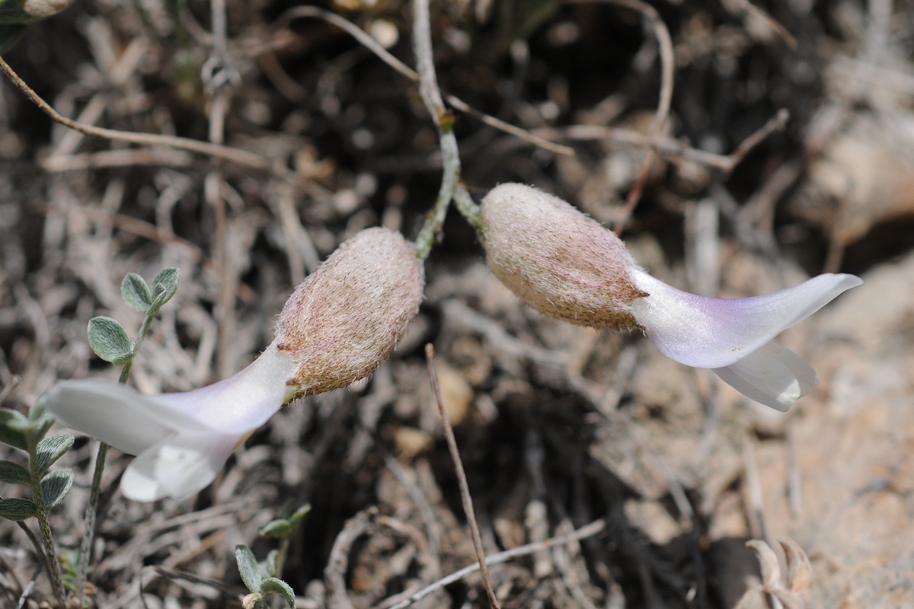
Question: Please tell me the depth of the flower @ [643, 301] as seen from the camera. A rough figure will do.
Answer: 60 millimeters or so.

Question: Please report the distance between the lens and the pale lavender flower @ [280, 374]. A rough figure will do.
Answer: Depth: 57 millimeters.

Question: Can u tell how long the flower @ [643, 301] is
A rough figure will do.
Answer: I'd put the flower @ [643, 301] at 23 millimeters.

